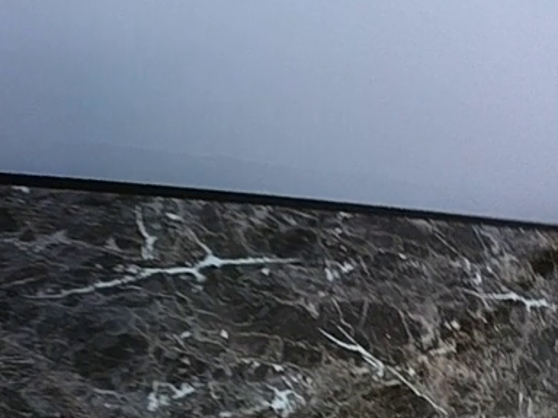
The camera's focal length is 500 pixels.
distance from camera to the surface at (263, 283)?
Somewhere near 51.5 centimetres.
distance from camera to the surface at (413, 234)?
Somewhere near 66.7 centimetres.
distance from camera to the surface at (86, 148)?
Somewhere near 50.5 centimetres.
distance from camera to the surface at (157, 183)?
Somewhere near 56.8 centimetres.
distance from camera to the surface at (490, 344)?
Somewhere near 58.0 centimetres.
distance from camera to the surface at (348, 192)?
Somewhere near 66.5 centimetres.
